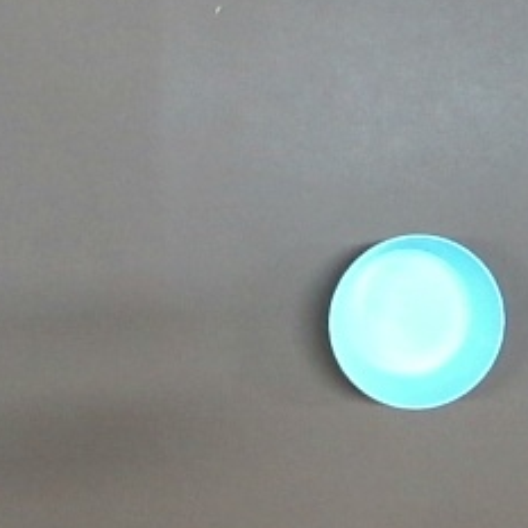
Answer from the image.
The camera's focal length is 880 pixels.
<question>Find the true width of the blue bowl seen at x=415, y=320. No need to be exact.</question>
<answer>About 5 inches.</answer>
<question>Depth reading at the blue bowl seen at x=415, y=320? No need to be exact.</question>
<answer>About 25 inches.</answer>
